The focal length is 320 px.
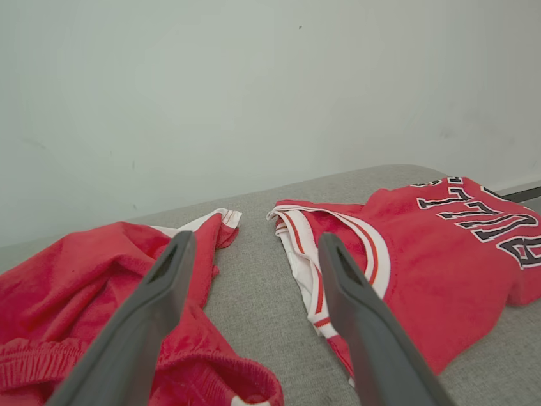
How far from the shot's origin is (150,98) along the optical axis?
0.524 metres

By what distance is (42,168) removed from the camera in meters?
0.541

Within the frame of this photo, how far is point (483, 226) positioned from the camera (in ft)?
0.818

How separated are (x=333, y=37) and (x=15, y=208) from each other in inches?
25.83

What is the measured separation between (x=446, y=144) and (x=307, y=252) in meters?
0.577

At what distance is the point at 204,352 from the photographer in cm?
15.8

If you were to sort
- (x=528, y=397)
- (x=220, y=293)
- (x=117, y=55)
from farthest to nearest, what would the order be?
(x=117, y=55), (x=220, y=293), (x=528, y=397)

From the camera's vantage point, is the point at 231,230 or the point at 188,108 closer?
the point at 231,230

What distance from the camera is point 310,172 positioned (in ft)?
2.148

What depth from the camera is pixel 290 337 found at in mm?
209

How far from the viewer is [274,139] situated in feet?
1.978

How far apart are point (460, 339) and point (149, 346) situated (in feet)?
0.603

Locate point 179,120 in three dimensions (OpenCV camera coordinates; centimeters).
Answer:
(-16.4, -14.6, 55.2)

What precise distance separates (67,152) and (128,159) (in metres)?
0.103

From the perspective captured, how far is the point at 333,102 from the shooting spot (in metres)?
0.590

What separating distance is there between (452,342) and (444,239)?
0.079 meters

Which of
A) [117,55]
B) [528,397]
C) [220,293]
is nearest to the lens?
[528,397]

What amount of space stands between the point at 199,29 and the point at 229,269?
40.3 cm

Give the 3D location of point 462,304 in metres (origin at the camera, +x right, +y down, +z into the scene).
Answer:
(0.119, 0.064, 0.198)

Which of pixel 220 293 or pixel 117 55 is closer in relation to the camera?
pixel 220 293

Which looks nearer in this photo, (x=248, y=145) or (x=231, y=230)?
(x=231, y=230)

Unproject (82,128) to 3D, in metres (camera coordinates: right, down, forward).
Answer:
(-0.326, -0.128, 0.525)

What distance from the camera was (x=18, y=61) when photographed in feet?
1.512
